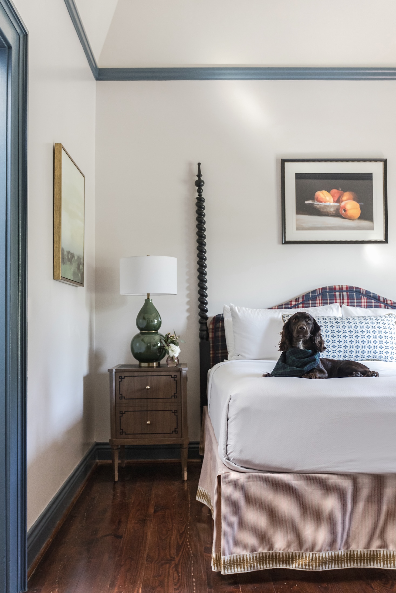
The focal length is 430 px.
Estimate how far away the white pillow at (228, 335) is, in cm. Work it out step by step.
Opposite edges: (226, 305), (231, 359)
Actual span ≈ 37.9 cm
Span in the image = √((231 − 226)² + (359 − 305)²) = 54 px
Depth = focal length × actual span / span in the image = 430 × 37.9 / 54 = 301.8 cm
